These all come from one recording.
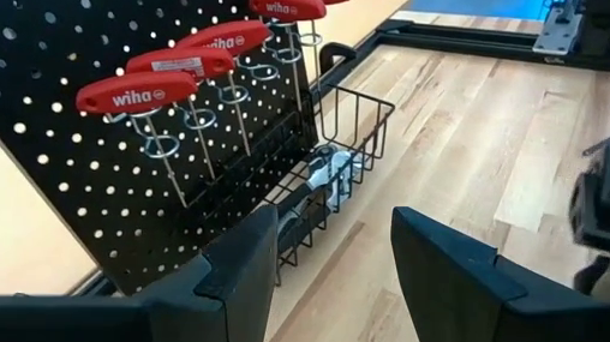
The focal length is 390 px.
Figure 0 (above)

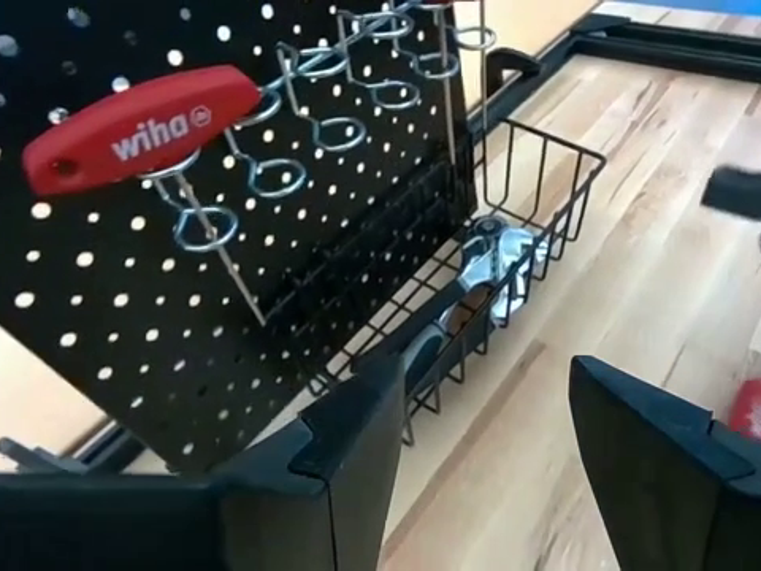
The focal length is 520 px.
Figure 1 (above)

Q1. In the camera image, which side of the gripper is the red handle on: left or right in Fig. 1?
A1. Right

